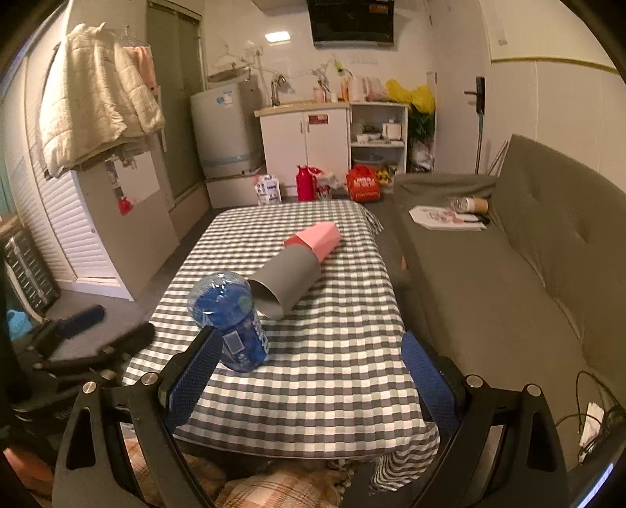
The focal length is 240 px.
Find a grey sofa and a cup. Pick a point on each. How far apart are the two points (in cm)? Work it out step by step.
Grey sofa: pixel (509, 274), depth: about 63.1 cm
Cup: pixel (287, 280), depth: about 31.1 cm
Difference across the image: about 71.1 cm
Depth difference = 63.1 - 31.1 = 32.0 cm
Straight-line distance = sqrt(difference across the image^2 + depth difference^2) = sqrt(71.1^2 + 32.0^2) = 78.0 cm
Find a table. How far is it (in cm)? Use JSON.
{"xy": [333, 371], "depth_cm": 25.9}
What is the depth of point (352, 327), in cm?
30.8
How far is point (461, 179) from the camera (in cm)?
96.0
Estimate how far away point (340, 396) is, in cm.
23.3
